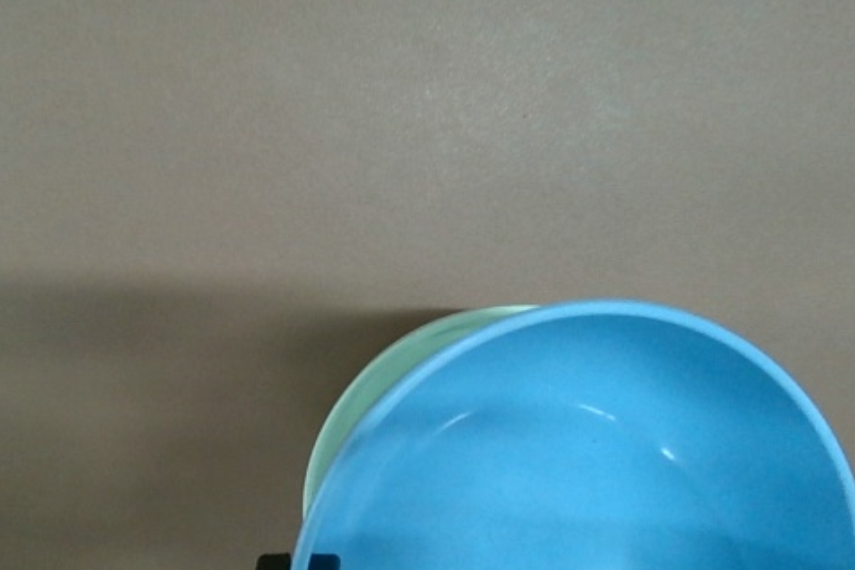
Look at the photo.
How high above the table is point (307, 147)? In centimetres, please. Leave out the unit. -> 0
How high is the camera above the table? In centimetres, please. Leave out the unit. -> 26
